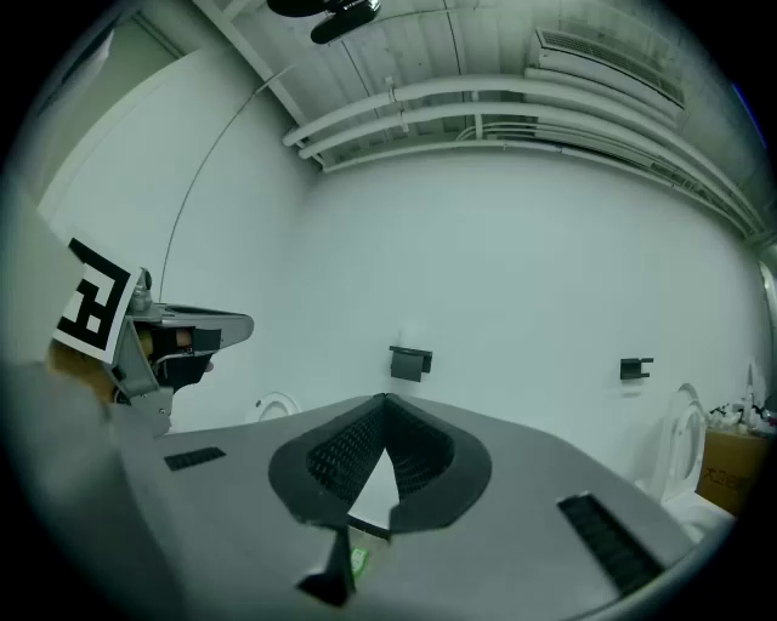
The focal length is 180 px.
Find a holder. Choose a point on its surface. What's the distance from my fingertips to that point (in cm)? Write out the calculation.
Where the fingertips would meet: at (379, 394), depth ≈ 10.7 cm
Holder: at (410, 363), depth ≈ 75.3 cm
Forward = object depth - fingertip depth = 75.3 - 10.7 = 64.6 cm
Right of the fingertips ≈ 9.1 cm
Down from the fingertips ≈ 17.8 cm
Total distance = √(forward² + right² + down²) = √(64.6² + 9.1² + 17.8²) = 67.6 cm
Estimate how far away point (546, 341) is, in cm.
66.0
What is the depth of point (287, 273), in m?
1.335
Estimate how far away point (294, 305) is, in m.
1.213
